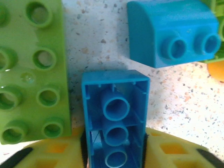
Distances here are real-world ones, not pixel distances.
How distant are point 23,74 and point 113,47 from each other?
0.047 metres

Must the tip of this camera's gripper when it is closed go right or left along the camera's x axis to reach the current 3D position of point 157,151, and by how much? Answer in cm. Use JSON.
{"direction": "right", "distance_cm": 1.9}

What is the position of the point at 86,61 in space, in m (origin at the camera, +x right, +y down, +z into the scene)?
(-0.015, -0.013, 0.078)

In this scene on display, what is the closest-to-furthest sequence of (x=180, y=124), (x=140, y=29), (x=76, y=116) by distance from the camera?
(x=140, y=29)
(x=76, y=116)
(x=180, y=124)

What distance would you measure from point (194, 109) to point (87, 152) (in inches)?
3.54

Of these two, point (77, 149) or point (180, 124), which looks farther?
point (180, 124)

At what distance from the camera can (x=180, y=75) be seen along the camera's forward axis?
3.83 inches

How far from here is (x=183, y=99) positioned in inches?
4.12

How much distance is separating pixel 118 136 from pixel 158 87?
45mm

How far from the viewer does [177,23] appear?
0.055 meters

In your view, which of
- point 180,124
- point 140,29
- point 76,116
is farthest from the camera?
point 180,124

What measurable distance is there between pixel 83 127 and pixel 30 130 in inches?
1.23

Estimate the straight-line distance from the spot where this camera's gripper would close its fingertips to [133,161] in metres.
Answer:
0.021

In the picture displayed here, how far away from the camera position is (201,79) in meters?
0.103

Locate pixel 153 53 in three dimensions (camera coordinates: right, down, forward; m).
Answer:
(0.017, -0.013, 0.056)

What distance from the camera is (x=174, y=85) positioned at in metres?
0.098

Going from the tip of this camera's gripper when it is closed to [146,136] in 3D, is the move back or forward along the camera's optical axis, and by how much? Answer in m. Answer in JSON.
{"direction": "back", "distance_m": 0.020}

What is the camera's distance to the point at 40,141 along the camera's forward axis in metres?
0.067

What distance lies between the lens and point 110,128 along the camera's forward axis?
0.222 ft

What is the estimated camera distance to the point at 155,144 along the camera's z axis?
0.214 ft

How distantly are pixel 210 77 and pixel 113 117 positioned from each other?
0.286ft

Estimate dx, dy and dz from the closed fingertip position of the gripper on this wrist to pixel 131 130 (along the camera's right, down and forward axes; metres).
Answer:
(0.011, -0.006, -0.009)

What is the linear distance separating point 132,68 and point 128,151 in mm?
55

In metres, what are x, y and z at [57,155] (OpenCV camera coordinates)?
(-0.023, 0.030, 0.057)

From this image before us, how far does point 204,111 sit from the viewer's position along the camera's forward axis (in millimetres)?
115

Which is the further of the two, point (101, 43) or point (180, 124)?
point (180, 124)

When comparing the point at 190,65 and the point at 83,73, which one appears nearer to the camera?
the point at 83,73
